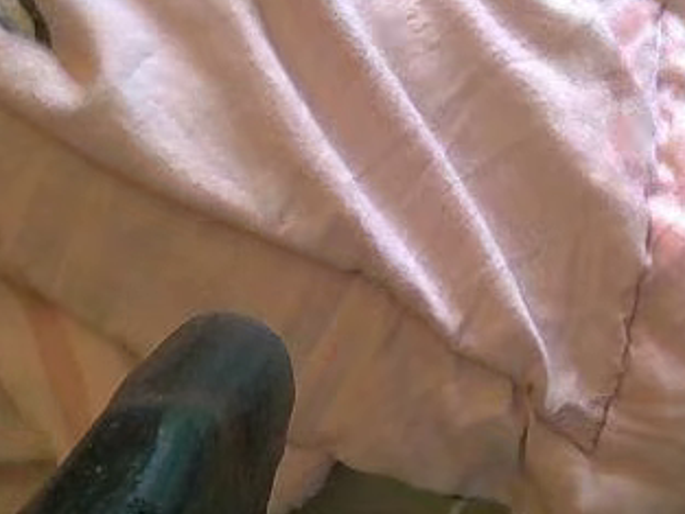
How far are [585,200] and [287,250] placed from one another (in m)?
0.090

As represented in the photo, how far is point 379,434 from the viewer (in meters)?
0.265

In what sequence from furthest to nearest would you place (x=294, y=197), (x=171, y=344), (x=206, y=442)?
(x=294, y=197) > (x=171, y=344) > (x=206, y=442)

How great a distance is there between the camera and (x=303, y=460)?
0.897ft

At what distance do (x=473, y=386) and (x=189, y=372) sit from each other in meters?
0.182

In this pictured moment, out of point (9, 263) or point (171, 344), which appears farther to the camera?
point (9, 263)

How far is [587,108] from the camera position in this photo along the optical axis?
0.273 m

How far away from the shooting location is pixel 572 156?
26.5cm

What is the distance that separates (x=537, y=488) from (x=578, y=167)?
0.100 meters

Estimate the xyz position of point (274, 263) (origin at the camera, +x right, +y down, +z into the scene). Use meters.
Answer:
(-0.019, 0.002, 0.255)

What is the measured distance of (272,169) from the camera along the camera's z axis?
25.3 cm

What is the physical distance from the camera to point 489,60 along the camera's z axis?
276 millimetres

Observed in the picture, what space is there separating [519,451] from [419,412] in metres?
0.034

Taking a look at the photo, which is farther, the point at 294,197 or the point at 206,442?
the point at 294,197

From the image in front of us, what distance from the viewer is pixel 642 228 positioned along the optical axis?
0.853 ft

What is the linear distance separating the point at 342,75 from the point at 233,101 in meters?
0.032

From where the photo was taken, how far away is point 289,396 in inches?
4.06

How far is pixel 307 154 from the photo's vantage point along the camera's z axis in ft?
0.832

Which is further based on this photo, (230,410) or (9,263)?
(9,263)

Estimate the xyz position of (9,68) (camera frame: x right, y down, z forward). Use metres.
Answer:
(-0.091, -0.051, 0.268)

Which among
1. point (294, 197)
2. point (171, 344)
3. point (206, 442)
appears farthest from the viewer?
point (294, 197)

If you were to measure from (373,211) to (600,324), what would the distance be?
7.6 cm

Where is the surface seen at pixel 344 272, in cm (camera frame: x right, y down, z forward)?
(0.1, 0.5, 25.2)
